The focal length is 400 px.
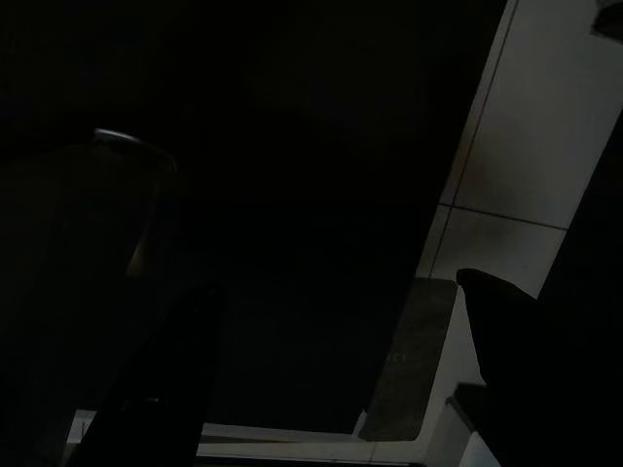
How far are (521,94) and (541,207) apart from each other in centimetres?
18.0

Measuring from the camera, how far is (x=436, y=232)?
598 mm

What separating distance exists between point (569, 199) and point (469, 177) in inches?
7.02

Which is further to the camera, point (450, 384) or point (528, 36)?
point (450, 384)

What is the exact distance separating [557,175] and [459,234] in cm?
17.2

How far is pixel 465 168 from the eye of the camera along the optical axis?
0.572 m

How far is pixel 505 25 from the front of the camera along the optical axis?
51.6cm

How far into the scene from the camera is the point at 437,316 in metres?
0.646

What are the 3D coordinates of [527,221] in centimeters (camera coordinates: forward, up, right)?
(61.4, 0.5, 33.9)

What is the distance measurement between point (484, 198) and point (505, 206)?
4.0 centimetres

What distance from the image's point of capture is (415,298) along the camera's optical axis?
2.061ft

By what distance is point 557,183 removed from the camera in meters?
0.601

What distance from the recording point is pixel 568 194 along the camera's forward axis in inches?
24.00

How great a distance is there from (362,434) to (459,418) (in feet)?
0.556

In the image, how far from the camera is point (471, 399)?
2.245 ft

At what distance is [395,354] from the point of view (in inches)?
25.83

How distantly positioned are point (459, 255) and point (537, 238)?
0.132m

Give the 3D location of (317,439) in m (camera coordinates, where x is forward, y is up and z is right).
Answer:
(0.683, -0.376, 0.011)

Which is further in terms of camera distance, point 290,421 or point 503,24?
point 290,421

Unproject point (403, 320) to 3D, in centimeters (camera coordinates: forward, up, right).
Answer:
(63.8, -15.6, 15.0)
